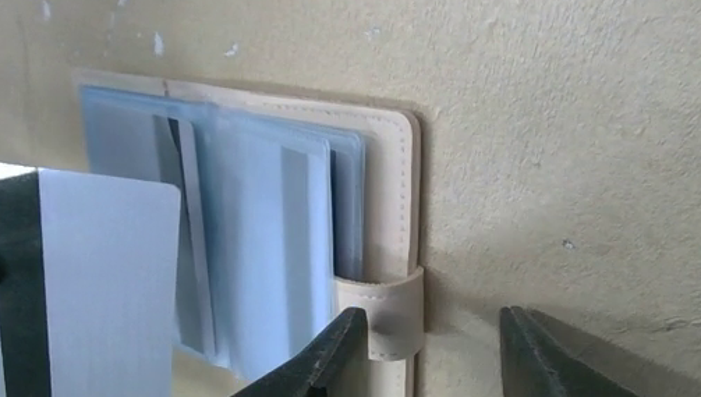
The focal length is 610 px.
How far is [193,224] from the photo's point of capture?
0.21 metres

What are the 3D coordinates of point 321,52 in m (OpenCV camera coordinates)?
(-0.007, -0.039, 0.168)

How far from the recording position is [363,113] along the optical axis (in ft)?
0.53

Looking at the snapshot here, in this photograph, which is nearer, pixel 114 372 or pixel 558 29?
pixel 558 29

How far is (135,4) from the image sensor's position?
0.717ft

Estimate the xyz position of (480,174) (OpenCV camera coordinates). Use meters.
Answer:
(0.031, -0.006, 0.143)

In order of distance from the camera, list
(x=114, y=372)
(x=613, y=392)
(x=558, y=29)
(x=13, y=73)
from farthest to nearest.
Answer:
(x=13, y=73) → (x=114, y=372) → (x=558, y=29) → (x=613, y=392)

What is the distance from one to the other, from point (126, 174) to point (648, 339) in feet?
0.60

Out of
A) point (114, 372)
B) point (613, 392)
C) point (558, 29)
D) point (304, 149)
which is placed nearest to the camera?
point (613, 392)

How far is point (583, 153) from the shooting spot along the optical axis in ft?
0.41

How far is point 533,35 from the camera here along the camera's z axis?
0.13m

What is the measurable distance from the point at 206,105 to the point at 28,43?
0.12 meters

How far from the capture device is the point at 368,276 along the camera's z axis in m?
0.17

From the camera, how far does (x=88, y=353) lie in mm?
195

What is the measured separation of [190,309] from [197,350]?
0.055ft

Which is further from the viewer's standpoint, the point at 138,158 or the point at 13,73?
the point at 13,73

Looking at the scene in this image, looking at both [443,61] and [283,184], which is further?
[283,184]

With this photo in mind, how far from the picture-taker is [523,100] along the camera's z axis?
0.432 ft

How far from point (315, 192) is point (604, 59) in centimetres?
7.7

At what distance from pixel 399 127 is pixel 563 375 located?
79 millimetres

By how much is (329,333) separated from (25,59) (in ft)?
0.72

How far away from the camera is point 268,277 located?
0.19 m

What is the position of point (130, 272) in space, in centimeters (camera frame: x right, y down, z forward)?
(-6.5, 2.3, 19.1)
